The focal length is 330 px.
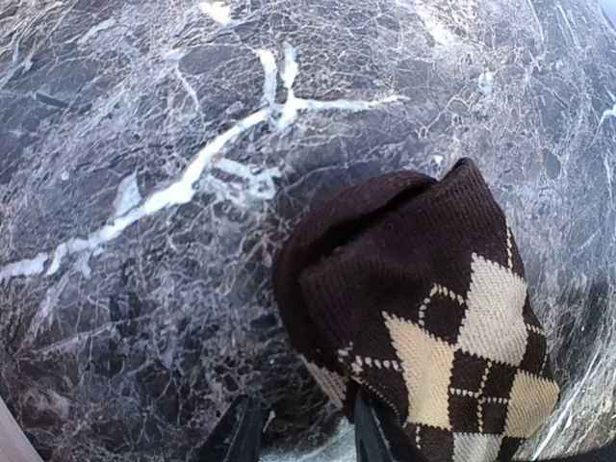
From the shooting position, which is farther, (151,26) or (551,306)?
(551,306)

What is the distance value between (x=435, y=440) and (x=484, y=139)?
0.121 metres

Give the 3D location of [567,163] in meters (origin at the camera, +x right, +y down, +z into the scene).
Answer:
(0.147, -0.038, 0.138)

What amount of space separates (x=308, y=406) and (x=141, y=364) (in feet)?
0.182

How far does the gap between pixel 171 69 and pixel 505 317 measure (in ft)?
0.468

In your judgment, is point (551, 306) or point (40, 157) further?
point (551, 306)

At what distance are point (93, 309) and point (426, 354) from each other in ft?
0.345

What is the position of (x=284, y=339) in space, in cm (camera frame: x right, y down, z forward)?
(-0.5, 3.3, 10.0)

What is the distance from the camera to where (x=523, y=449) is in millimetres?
121

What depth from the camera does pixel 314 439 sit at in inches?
3.90

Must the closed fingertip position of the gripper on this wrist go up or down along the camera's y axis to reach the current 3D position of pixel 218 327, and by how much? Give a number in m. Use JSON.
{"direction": "up", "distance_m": 0.023}

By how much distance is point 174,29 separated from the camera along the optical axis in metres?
0.098

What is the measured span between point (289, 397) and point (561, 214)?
15.5 centimetres

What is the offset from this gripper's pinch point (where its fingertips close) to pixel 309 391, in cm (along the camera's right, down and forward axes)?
(0.1, 0.0, 1.0)

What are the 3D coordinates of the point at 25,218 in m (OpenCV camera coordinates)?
(-0.091, -0.004, 0.083)

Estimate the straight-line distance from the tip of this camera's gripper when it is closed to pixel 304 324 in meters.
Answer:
0.026

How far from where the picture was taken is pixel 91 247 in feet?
0.290

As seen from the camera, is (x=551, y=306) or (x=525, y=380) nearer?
(x=525, y=380)

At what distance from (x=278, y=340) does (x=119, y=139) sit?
0.268 feet

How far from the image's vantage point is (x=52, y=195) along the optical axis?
86 mm

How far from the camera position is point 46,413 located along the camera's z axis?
0.260 feet

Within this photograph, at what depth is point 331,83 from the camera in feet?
0.358

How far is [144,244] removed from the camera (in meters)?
0.092

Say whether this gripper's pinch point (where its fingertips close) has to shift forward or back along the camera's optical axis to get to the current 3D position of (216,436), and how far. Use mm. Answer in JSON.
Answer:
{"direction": "back", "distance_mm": 26}

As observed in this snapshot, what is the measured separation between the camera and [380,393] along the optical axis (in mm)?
84
